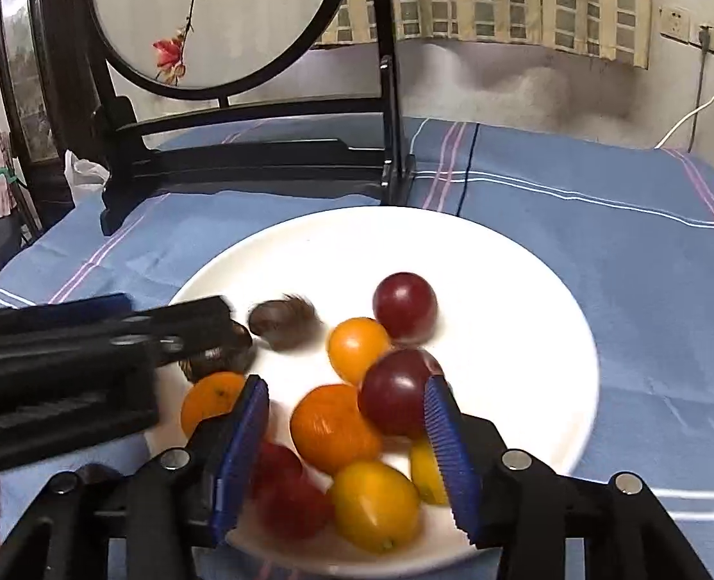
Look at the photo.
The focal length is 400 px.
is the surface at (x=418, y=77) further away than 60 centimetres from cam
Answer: Yes.
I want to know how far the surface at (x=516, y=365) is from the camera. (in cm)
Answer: Approximately 21.3 centimetres.
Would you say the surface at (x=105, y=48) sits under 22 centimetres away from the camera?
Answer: No.
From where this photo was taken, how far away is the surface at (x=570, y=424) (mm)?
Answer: I'd estimate 159 millimetres.
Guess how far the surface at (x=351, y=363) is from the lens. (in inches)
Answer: Looks like 7.8 inches.
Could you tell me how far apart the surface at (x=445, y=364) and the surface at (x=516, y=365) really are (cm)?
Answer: Just about 4.2 centimetres.
